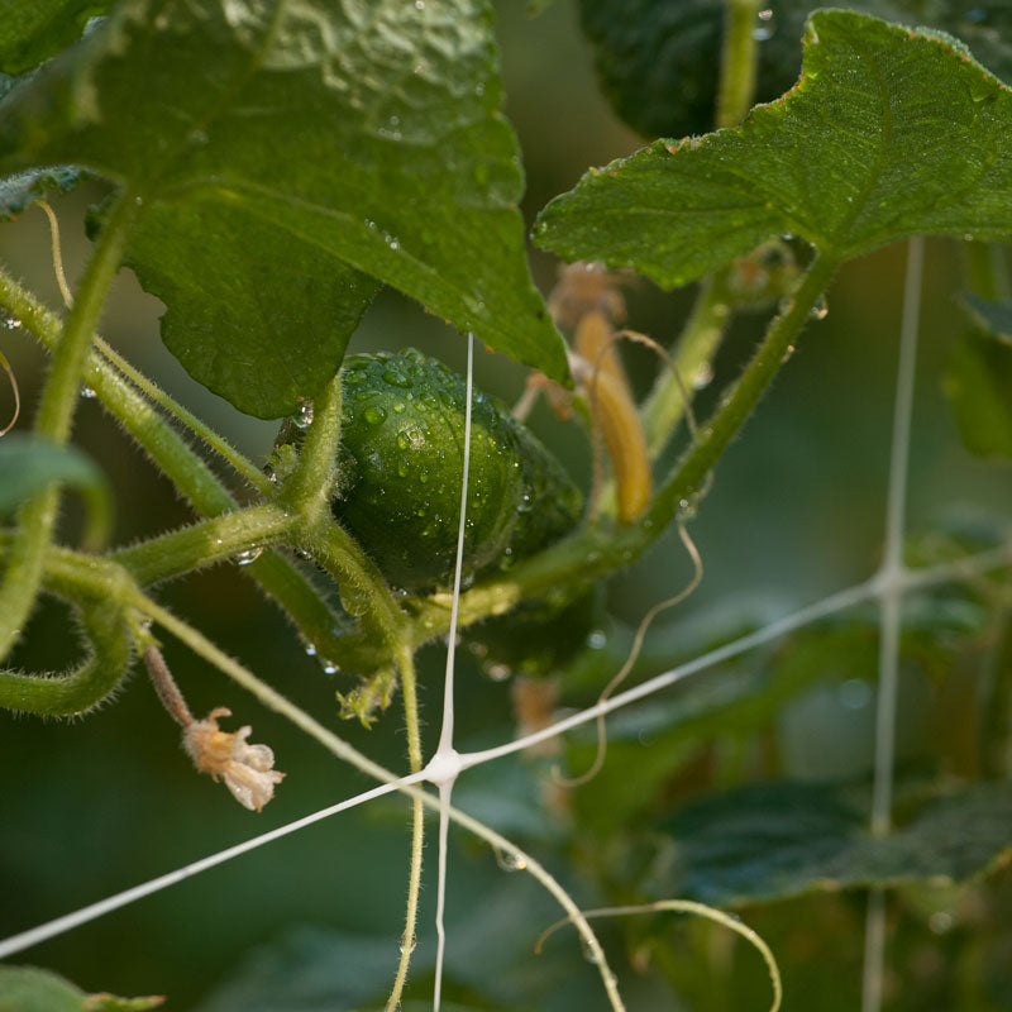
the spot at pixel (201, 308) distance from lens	35 centimeters
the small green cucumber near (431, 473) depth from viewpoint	35 centimeters
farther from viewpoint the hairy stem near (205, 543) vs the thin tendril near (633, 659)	the thin tendril
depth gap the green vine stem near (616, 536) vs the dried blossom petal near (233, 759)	7 centimeters
